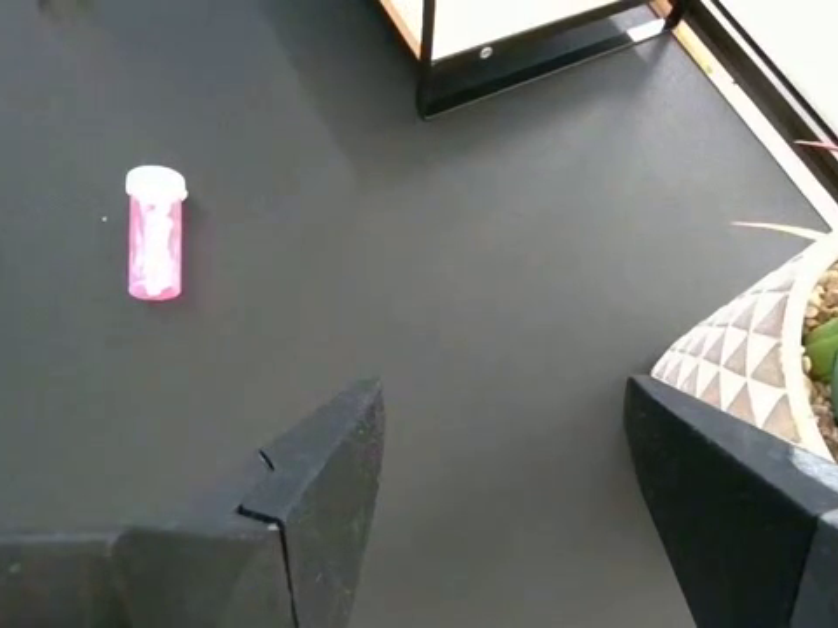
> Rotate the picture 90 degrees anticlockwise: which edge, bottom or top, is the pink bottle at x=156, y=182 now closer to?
bottom
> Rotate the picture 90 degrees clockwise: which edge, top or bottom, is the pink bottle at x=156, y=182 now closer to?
top
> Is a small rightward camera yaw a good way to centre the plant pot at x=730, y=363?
yes
